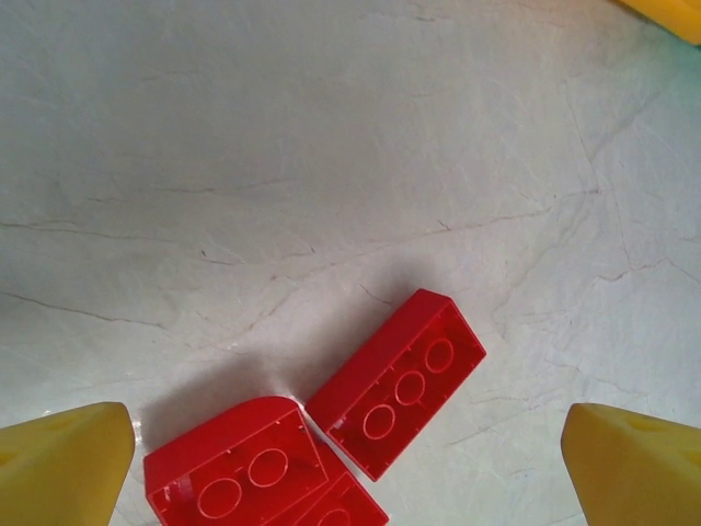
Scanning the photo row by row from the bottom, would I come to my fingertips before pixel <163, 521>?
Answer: no
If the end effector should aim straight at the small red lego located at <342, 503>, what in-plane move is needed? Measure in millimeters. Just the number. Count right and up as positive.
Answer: -1, -65
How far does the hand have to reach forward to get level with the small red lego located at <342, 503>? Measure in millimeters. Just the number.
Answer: 27
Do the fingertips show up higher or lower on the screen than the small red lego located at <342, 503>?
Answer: higher
